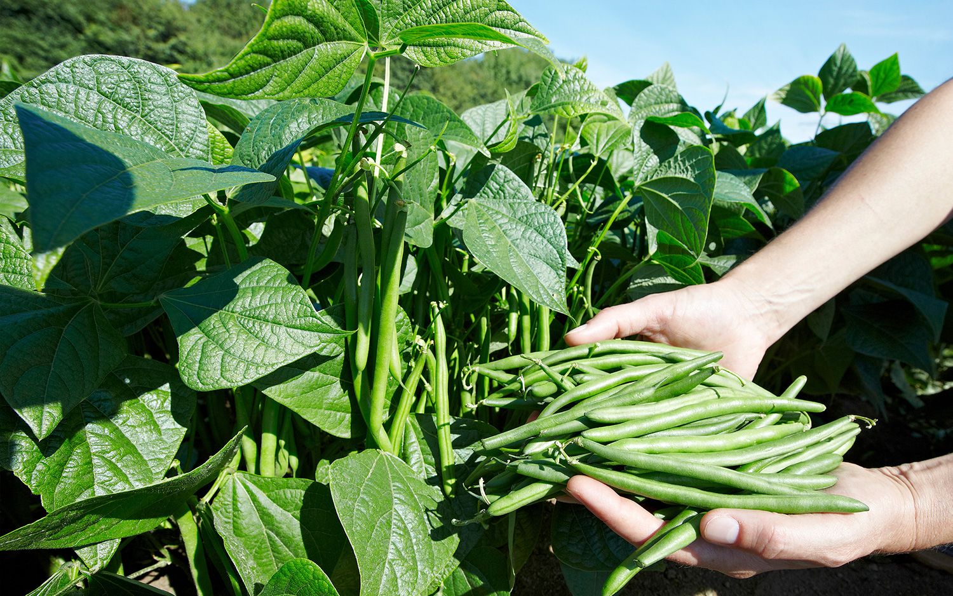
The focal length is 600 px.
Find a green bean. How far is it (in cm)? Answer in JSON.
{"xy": [720, 499], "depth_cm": 25.7}
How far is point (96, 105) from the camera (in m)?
0.243
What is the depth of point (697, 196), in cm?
32.7
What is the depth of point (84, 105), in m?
0.241
